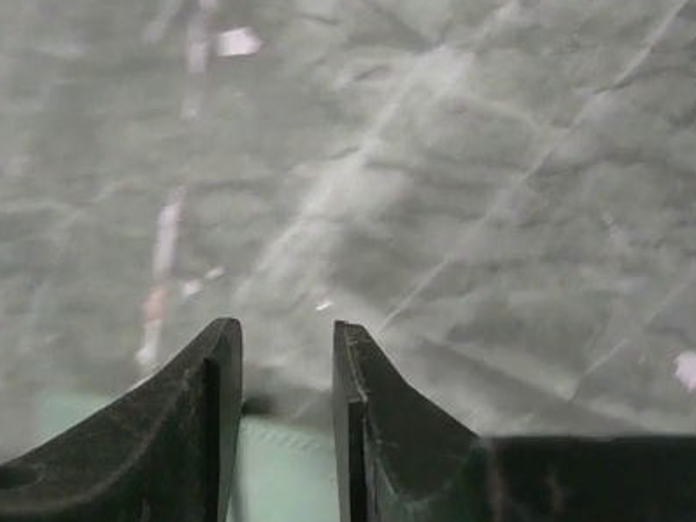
Tell me whether point (153,193) is closer to the camera than point (609,400).
A. No
B. Yes
A.

Distance of point (6,84) from camera < 30 cm?
A. Yes
B. No
A.

Pick the nearer of point (18,65) and point (391,267).
A. point (18,65)
B. point (391,267)
B.

Distance of point (195,30) from the lens?
A. 24 cm
B. 17 cm
B.

At what distance from the camera does point (195,55) appear?
A. 12 cm
B. 8 cm
C. 17 cm
C.

